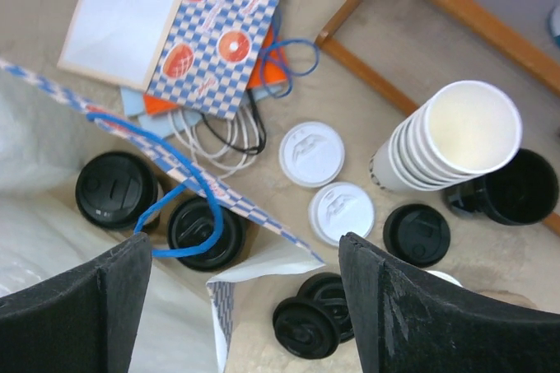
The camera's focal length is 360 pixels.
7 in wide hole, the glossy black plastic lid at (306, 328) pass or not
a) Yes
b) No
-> a
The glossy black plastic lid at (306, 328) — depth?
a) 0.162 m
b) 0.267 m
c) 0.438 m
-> c
